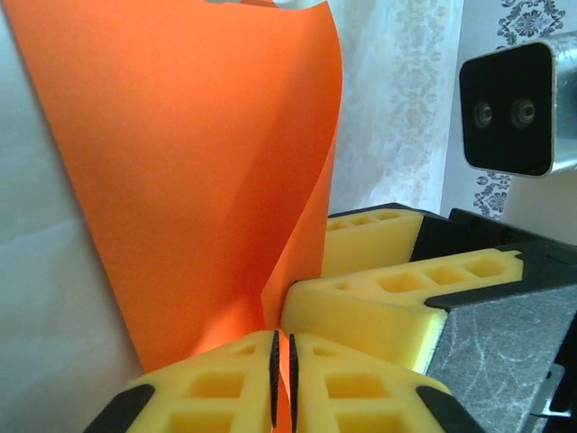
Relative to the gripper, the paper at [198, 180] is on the left.
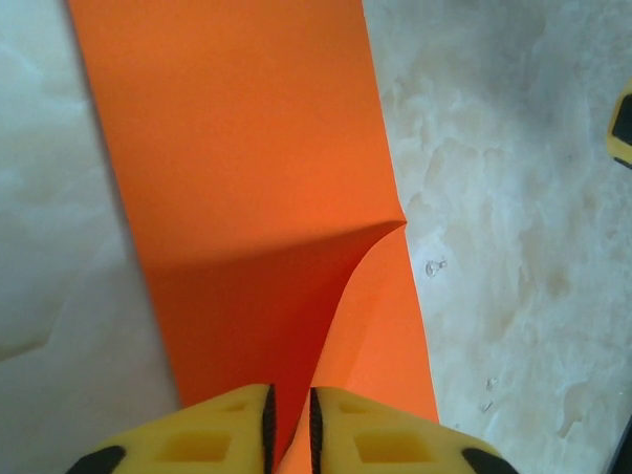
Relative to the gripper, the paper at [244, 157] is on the left.
